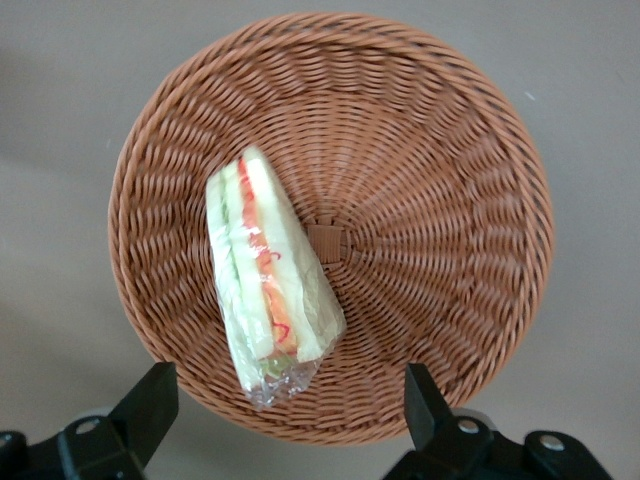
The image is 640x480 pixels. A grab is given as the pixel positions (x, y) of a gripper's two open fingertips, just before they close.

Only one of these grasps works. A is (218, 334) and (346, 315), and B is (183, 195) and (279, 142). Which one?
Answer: A

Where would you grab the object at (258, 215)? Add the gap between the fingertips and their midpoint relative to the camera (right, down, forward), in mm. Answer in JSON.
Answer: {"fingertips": [[221, 352], [340, 287]], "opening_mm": 80, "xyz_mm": [-25, 43, 219]}

